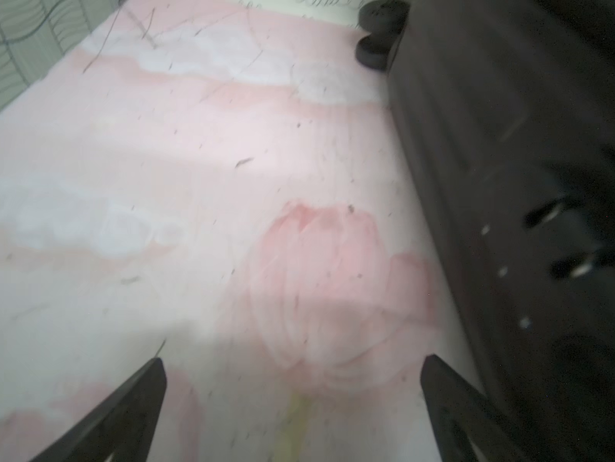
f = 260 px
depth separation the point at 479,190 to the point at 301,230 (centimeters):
3.7
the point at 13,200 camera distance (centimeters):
13.9
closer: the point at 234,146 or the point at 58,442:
point at 58,442
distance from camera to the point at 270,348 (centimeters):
12.4
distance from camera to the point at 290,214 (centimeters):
16.6
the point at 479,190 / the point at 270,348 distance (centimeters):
12.0
